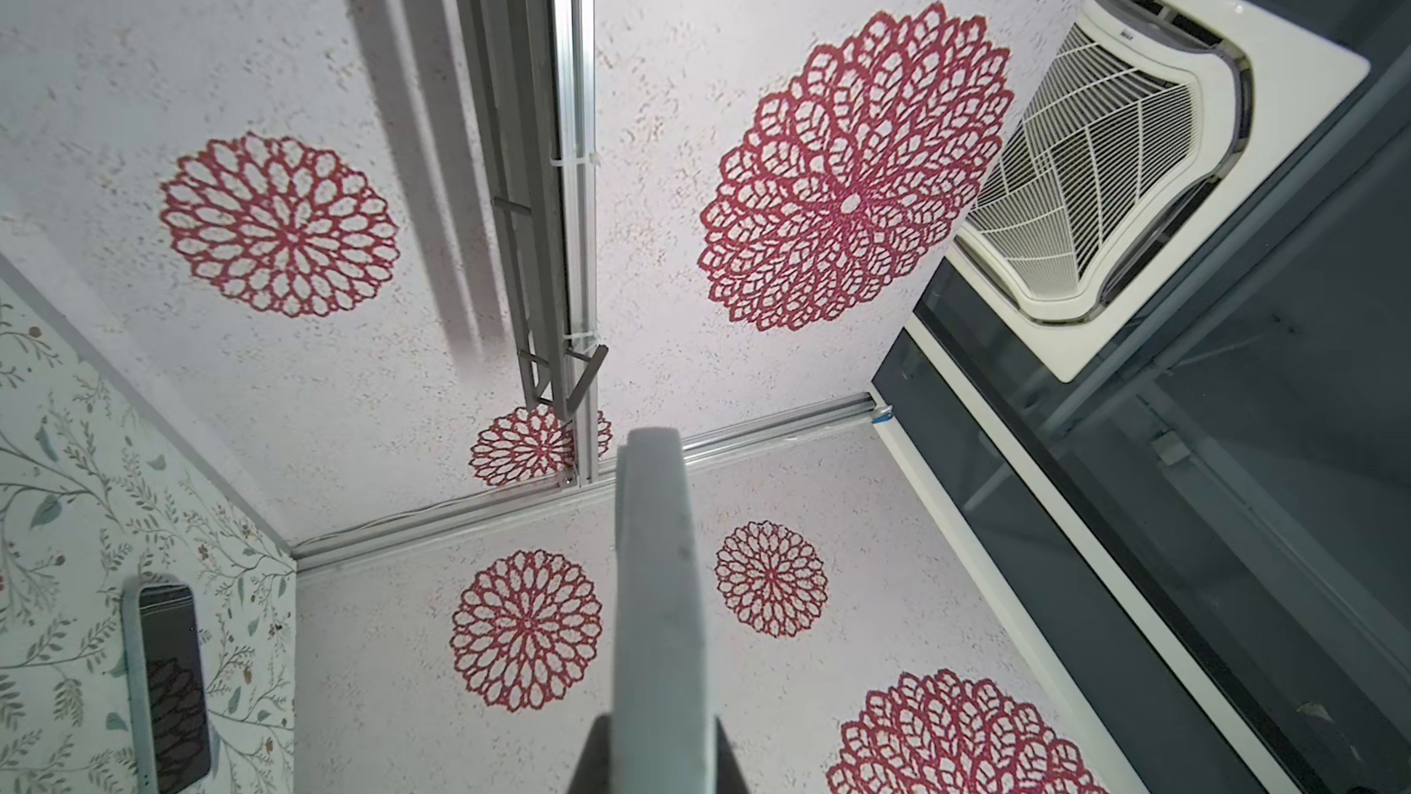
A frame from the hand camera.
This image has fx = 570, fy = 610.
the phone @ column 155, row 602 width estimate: 5.9 cm
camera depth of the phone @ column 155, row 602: 44.2 cm
